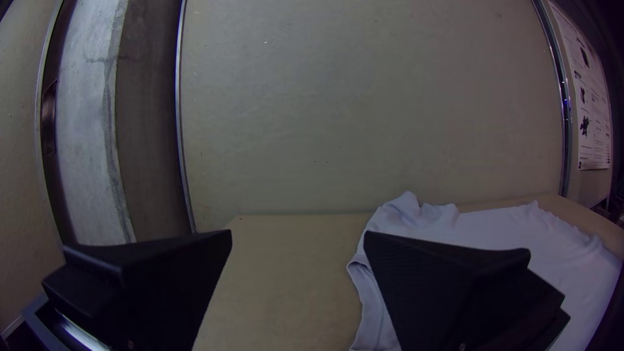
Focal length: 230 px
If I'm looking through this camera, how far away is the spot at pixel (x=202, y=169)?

approximately 612 mm

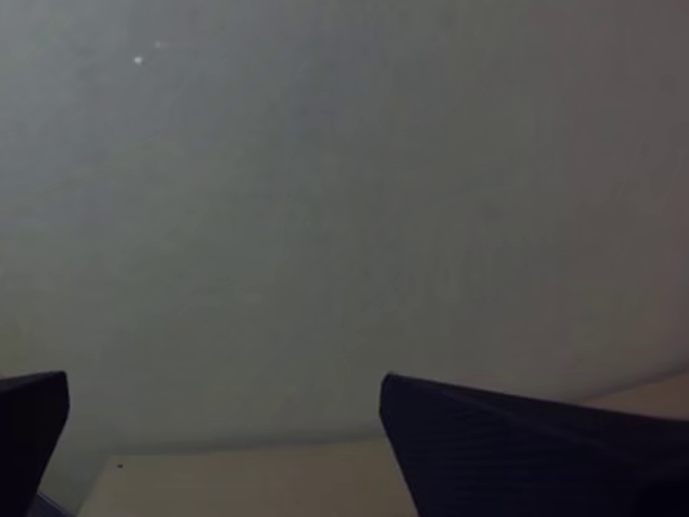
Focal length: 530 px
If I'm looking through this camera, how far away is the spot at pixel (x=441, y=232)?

approximately 598 mm

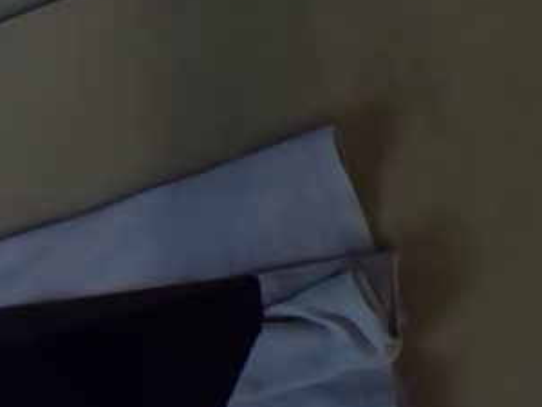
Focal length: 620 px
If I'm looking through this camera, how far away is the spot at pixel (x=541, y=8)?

approximately 305 mm

